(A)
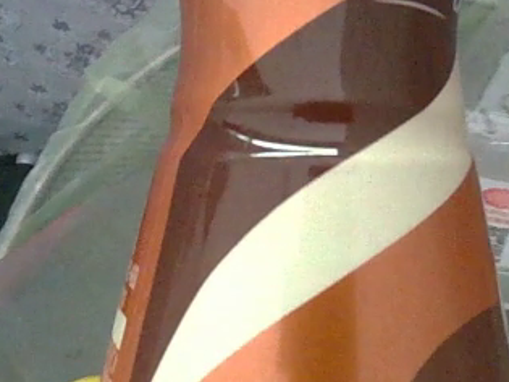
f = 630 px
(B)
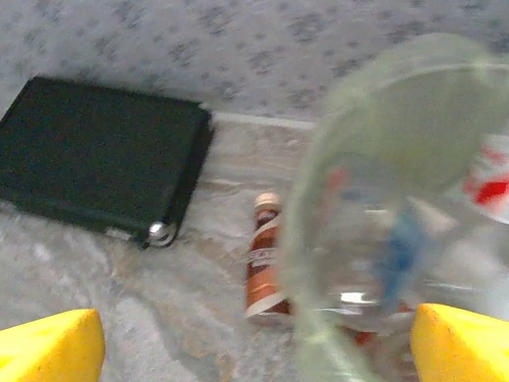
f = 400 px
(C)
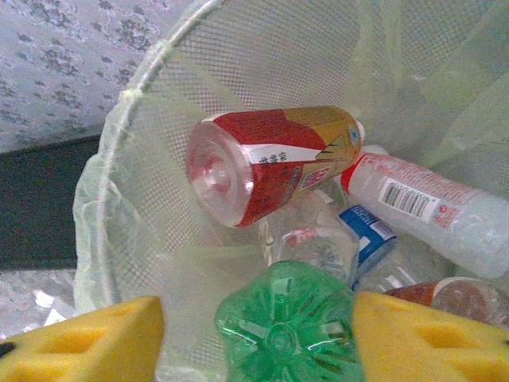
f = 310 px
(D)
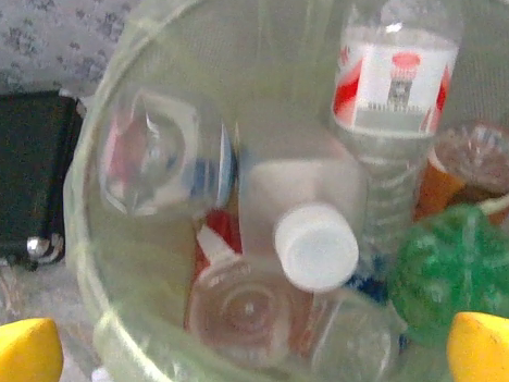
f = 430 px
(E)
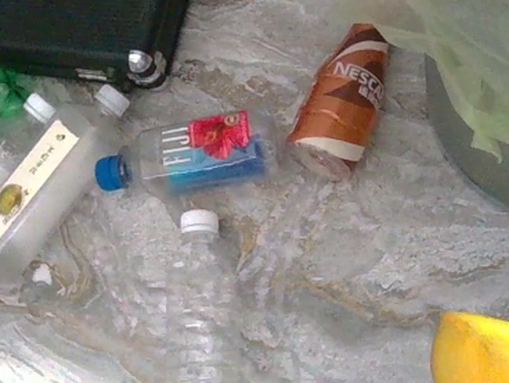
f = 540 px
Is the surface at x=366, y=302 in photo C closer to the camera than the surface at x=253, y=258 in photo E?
Yes.

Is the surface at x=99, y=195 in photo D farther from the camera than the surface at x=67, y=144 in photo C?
No.

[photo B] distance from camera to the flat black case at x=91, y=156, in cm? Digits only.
52.6

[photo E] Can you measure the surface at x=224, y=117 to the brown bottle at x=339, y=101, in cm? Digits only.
9.2

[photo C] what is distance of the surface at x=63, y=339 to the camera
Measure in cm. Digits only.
7.0

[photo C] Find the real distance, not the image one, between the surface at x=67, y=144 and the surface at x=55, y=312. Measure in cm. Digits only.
25.5

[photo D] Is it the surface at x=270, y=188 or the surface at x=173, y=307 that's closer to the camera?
surface at x=270, y=188

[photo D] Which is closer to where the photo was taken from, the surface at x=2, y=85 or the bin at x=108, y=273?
bin at x=108, y=273

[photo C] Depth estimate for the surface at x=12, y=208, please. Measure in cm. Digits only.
50.2

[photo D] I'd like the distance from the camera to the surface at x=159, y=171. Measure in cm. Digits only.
19.8

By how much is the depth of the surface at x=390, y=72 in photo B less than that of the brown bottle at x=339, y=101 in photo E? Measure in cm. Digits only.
13.2

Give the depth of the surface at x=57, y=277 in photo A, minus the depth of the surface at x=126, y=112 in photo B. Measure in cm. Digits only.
-33.9

